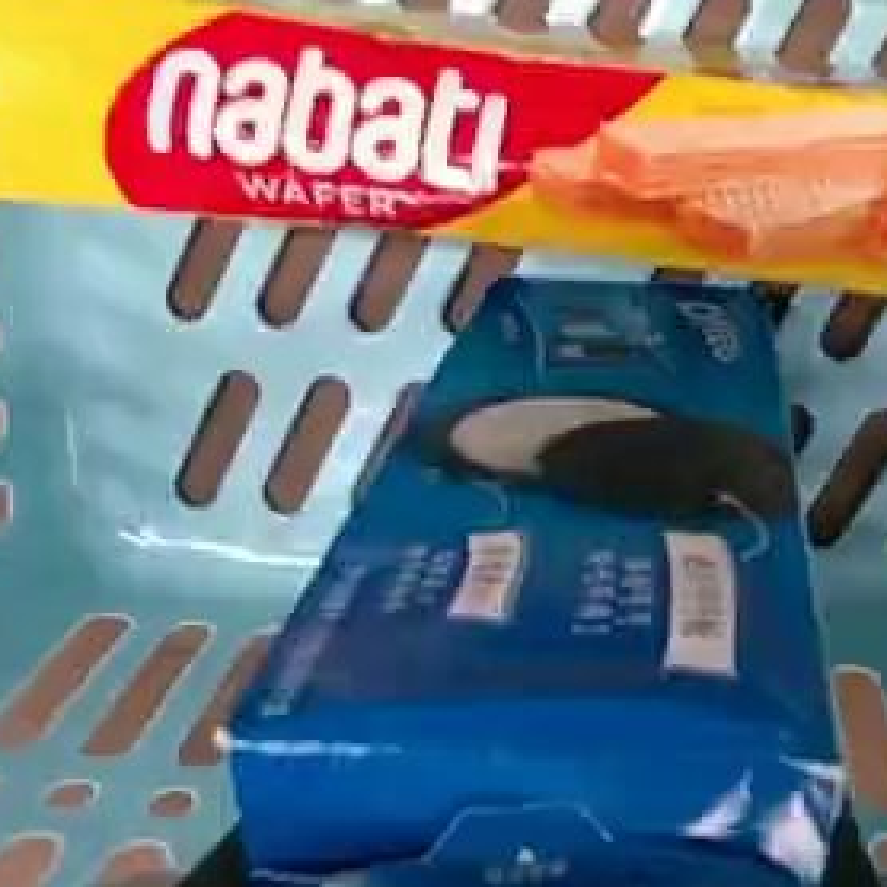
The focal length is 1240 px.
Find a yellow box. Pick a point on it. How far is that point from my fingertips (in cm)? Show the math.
Where the fingertips would meet: at (565, 802), depth: about 15.6 cm
Yellow box: at (103, 94), depth: about 18.4 cm
Ahead = object depth - fingertip depth = 18.4 - 15.6 = 2.8 cm
Right of the fingertips: about -7.1 cm
Down from the fingertips: about -9.6 cm
Total distance = sqrt(ahead^2 + right^2 + down^2) = sqrt(2.8^2 + (-7.1)^2 + (-9.6)^2) = 12.3 cm
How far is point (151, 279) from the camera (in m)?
0.288
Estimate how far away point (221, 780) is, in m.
0.236
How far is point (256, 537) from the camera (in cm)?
30.4
